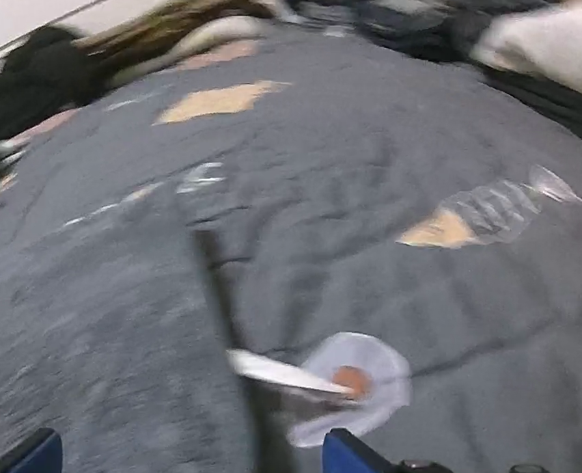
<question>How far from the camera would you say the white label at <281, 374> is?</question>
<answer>9.0 inches.</answer>
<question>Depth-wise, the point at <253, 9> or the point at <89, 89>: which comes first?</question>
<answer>The point at <89, 89>.</answer>
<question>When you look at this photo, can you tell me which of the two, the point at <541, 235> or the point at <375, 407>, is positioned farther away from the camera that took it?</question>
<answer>The point at <541, 235>.</answer>
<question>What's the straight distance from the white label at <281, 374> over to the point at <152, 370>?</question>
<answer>2.4 inches.</answer>
